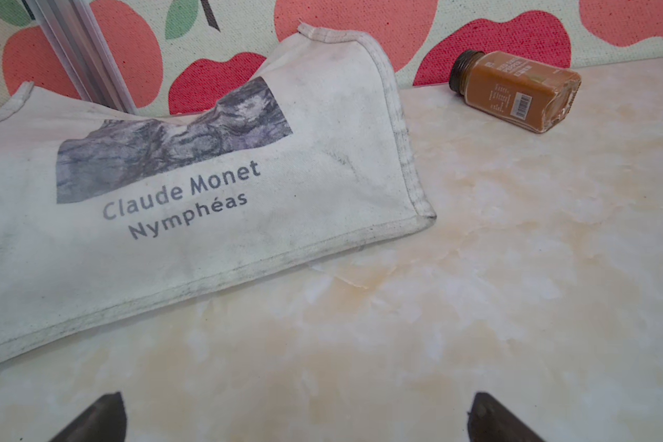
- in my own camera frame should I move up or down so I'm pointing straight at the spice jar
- up
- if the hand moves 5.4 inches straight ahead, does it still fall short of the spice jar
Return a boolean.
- true
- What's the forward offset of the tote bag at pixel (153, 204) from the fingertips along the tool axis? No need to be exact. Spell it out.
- six inches
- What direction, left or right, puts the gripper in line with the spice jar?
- right
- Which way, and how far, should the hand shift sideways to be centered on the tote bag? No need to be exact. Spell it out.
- left by four inches
